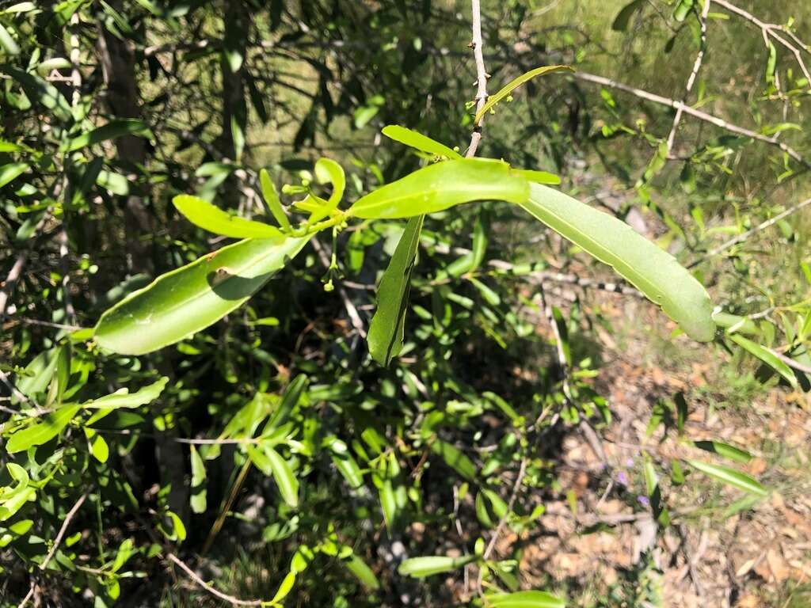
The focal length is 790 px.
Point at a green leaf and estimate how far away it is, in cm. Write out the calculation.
Position in the image: (192, 296)
Edge pixels: (98, 343), (307, 237)
Size in pixels = √((307 − 98)² + (343 − 237)²) = 234 px
True size ≈ 8.3 cm
Depth = focal length × true size / size in pixels = 790 × 8.3 / 234 = 28.0 cm
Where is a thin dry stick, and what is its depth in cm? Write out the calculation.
Position in the image: (63, 530)
Edge pixels: (41, 569), (86, 491)
Size in pixels = √((86 − 41)² + (569 − 491)²) = 90 px
True size ≈ 5.5 cm
Depth = focal length × true size / size in pixels = 790 × 5.5 / 90 = 48.3 cm
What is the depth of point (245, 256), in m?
0.281
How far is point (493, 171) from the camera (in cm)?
23.9
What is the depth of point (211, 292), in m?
0.283
